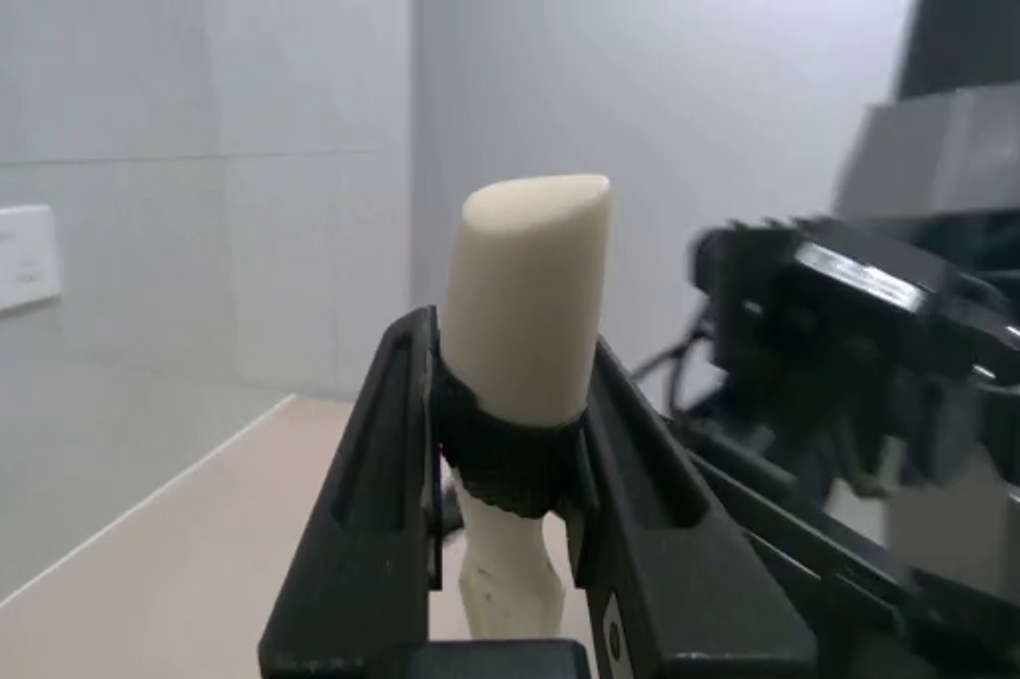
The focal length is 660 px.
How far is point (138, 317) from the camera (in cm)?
76.1
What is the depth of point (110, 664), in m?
0.564
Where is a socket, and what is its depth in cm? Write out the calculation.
Location: (8, 259)
Edge pixels: (2, 208), (23, 306)
Apparent size = sqrt((23 - 2)^2 + (306 - 208)^2) = 100 px
Real size: about 8.8 cm
Distance = focal length * real size / apparent size = 660 * 8.8 / 100 = 58.1 cm
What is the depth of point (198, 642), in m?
0.598
